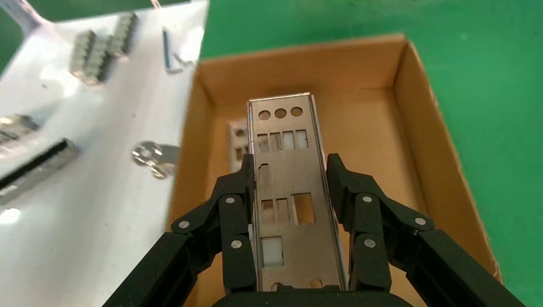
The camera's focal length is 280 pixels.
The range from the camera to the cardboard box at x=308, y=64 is 25 cm.
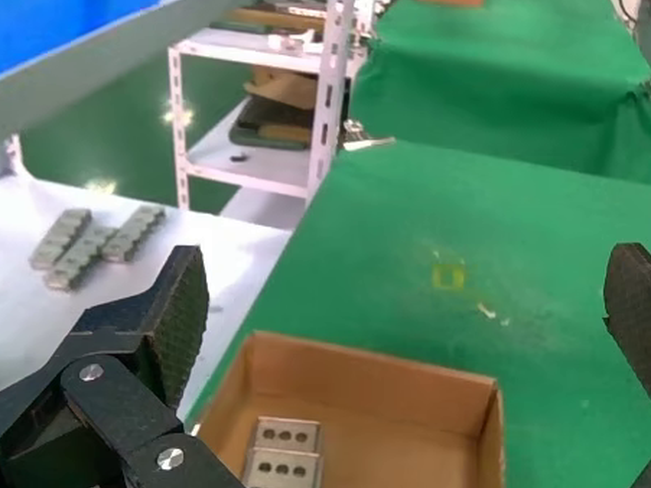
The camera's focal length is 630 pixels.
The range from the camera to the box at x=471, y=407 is 44 cm.
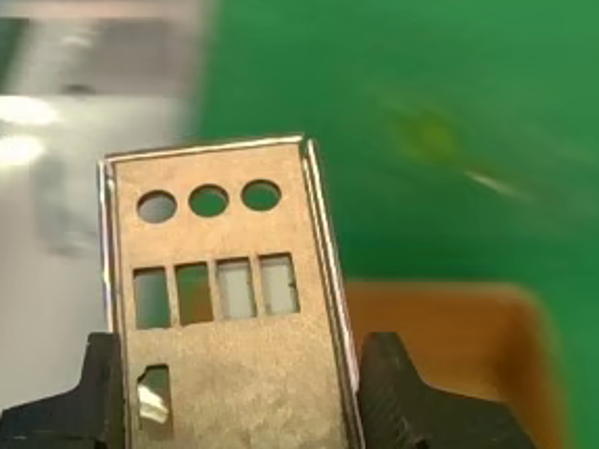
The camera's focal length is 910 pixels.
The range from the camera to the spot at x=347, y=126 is 65 cm.
